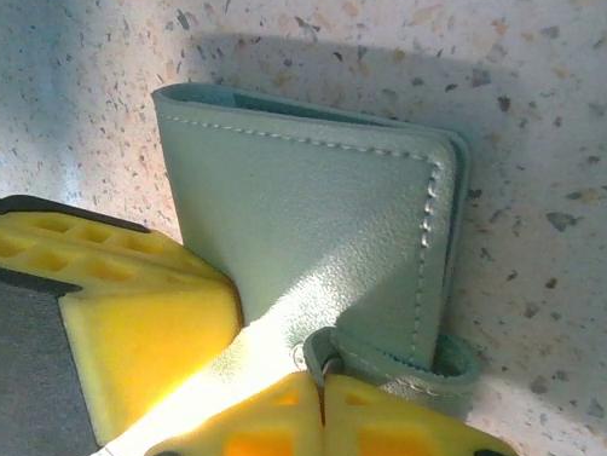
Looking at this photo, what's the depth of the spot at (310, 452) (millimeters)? 63 millimeters, roughly.
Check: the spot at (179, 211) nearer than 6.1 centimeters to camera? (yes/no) No.
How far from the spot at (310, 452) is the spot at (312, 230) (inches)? Looks like 1.6 inches.
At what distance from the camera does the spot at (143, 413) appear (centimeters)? Around 10.4 centimeters.
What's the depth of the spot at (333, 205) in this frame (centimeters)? 8.6 centimeters.
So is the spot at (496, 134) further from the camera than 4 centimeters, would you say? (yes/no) Yes.
